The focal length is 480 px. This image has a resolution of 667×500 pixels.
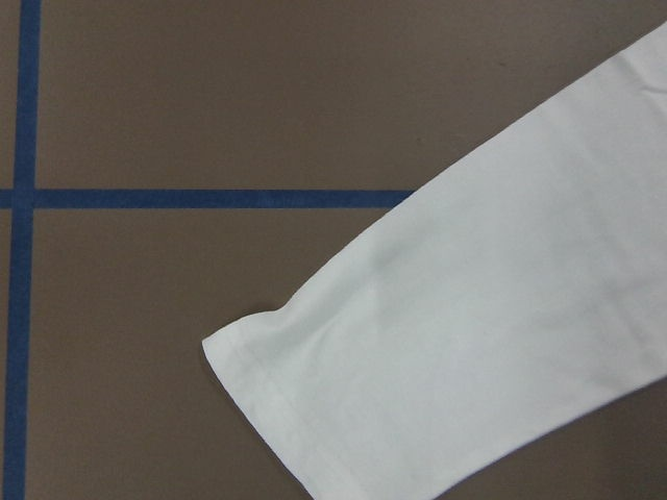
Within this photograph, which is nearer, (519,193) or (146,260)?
(146,260)

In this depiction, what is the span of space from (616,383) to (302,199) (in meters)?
0.20

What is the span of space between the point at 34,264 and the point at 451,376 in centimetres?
21.9

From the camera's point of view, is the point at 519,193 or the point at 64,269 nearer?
the point at 64,269

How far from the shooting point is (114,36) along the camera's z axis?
255mm

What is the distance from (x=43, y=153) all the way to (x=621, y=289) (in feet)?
1.05

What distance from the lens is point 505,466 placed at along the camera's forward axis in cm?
25.8

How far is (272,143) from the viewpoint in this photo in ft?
0.85

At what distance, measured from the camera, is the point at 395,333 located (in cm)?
25.6

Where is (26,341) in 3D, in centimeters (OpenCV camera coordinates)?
(-14.9, 4.3, 23.5)

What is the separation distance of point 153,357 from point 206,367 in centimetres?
2.6

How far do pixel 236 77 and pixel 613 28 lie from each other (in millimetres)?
230

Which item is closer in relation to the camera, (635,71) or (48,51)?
(48,51)

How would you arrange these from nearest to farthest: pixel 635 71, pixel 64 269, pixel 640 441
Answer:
pixel 64 269 < pixel 640 441 < pixel 635 71

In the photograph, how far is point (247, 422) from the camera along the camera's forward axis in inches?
9.61

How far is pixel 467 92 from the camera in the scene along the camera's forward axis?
0.910 ft

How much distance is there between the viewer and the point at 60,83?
0.817ft

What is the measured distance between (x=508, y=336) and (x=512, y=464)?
67 mm

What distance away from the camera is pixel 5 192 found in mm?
240

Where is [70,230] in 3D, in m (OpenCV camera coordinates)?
(-0.132, -0.011, 0.242)

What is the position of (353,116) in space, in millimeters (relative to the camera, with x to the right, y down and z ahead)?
(11, -75, 267)

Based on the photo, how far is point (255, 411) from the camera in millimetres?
243

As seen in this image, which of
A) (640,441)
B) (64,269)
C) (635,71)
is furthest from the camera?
(635,71)
